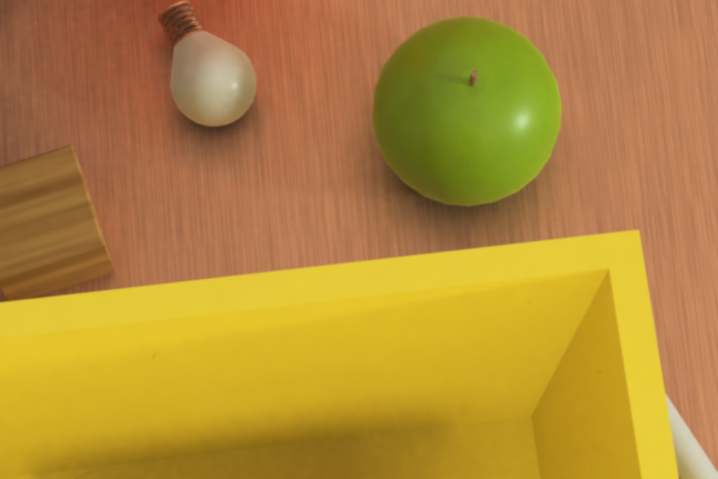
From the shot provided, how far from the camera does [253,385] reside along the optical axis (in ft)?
2.163

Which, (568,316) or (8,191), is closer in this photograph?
(568,316)

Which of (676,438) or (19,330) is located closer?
(19,330)

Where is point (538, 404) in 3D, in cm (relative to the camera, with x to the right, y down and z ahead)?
(6.2, 5.7, 75.2)

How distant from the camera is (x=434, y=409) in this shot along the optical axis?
2.422 feet

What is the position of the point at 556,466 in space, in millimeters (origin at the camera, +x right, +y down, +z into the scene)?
(66, 75, 722)

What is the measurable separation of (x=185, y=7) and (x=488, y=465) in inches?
7.86

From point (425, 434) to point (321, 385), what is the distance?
11.0 centimetres

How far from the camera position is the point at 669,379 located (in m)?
0.783

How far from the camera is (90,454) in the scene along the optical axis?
0.743 m

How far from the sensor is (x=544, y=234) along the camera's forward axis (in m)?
0.796

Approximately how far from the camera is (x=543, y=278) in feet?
1.865

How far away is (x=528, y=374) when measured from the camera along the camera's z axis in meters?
0.698

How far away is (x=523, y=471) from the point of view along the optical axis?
771 mm

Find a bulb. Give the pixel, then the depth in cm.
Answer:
(206,69), 77.7 cm

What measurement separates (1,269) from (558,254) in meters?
0.253

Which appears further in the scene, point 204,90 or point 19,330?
point 204,90

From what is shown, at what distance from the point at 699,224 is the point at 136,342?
0.286 metres
